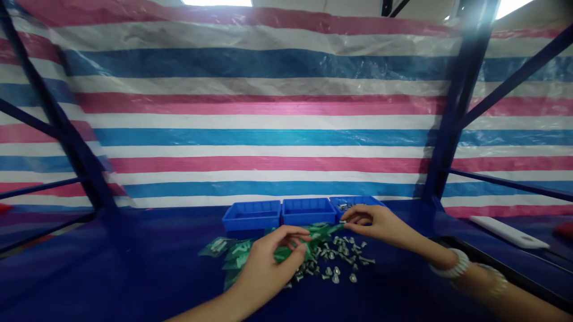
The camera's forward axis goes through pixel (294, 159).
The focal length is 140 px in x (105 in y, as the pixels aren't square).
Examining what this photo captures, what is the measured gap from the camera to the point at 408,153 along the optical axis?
505mm

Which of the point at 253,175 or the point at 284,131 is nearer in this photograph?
the point at 284,131

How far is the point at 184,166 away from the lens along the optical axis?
0.528 meters

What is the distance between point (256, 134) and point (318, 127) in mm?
212

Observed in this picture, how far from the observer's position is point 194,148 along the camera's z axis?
1.681 ft

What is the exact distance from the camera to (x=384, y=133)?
486 mm

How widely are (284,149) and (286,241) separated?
354 mm

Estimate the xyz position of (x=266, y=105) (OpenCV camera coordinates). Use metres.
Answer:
(-0.087, -0.225, 0.450)

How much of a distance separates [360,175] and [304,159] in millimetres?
226

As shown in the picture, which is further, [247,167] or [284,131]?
[247,167]

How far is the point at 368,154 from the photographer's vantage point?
0.512m

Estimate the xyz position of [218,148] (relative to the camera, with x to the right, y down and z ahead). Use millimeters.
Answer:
(-276, -54, 517)

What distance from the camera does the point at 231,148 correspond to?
51.7cm

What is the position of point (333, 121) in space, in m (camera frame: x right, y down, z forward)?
(0.130, -0.167, 0.471)

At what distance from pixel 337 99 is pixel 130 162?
2.480 ft

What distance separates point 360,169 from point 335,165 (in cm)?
9.3

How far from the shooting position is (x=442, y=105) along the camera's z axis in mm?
440

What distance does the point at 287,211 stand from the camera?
46.0 cm

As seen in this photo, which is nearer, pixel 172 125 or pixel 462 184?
pixel 172 125

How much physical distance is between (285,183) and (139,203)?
55.4 cm

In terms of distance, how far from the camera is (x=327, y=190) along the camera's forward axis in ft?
1.849
